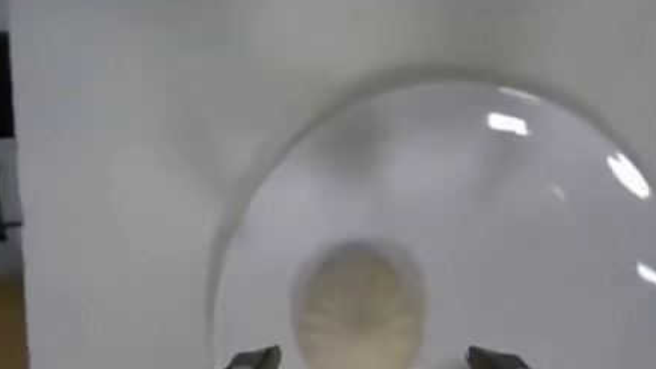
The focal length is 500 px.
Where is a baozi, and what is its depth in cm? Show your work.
Pixel: (359, 314)
Edges: (292, 309), (422, 328)
Apparent size = √((422 - 292)² + (328 - 309)²) = 131 px
Actual size ≈ 8.5 cm
Depth = focal length · actual size / apparent size = 500 · 8.5 / 131 = 32.4 cm
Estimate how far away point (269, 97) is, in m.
0.320
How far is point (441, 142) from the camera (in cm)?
31.3
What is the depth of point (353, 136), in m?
0.311
